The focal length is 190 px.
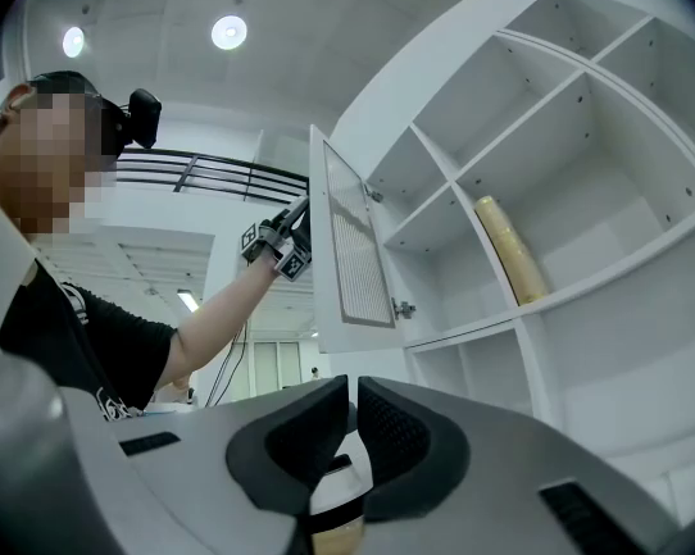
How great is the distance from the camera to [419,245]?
0.658 metres

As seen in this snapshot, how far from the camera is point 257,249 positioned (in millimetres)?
388

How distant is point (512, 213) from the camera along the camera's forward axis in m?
0.463

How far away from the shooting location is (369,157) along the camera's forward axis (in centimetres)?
125.6

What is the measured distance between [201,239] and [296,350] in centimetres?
493.5

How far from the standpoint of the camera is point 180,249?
2.144 m

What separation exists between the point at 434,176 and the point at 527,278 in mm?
659

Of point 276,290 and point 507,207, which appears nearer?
point 507,207

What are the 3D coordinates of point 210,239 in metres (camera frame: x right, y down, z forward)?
(-1.329, -0.375, 1.647)

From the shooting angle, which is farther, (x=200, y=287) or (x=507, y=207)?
(x=200, y=287)

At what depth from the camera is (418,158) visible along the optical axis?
66.9 centimetres

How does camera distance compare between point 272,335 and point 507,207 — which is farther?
point 272,335

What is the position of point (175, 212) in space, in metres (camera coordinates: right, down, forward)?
(-1.696, -0.644, 1.486)

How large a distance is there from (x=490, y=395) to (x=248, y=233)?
0.800 metres

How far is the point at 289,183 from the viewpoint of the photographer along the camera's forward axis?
2.685 meters

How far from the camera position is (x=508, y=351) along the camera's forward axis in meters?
0.433

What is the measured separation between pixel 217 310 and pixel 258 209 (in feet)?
6.353

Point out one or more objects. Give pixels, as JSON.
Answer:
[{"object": "door", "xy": [357, 251]}]
